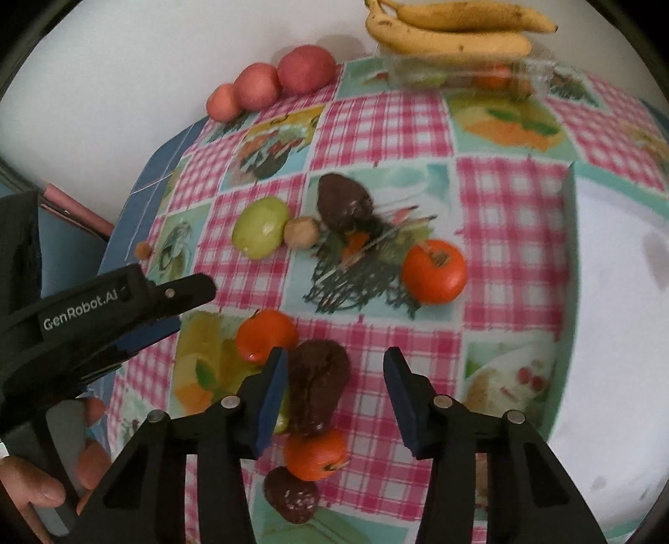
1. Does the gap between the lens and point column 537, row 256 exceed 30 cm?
no
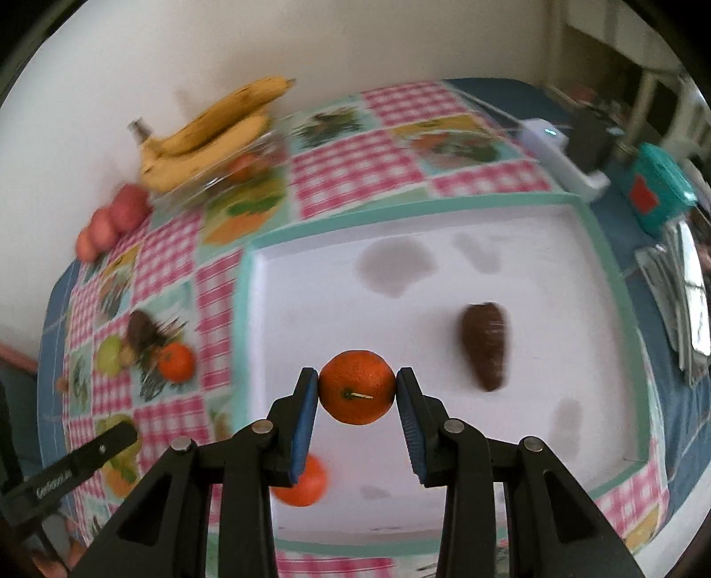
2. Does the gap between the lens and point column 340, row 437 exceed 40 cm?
no
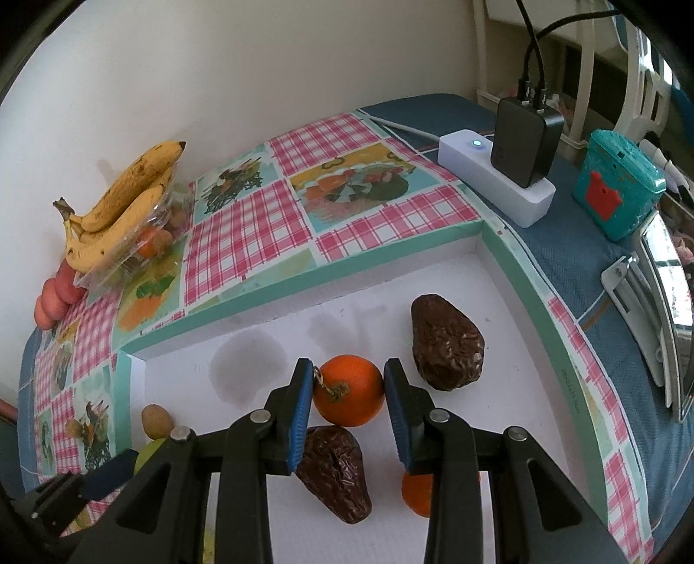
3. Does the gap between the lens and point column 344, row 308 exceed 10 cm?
yes
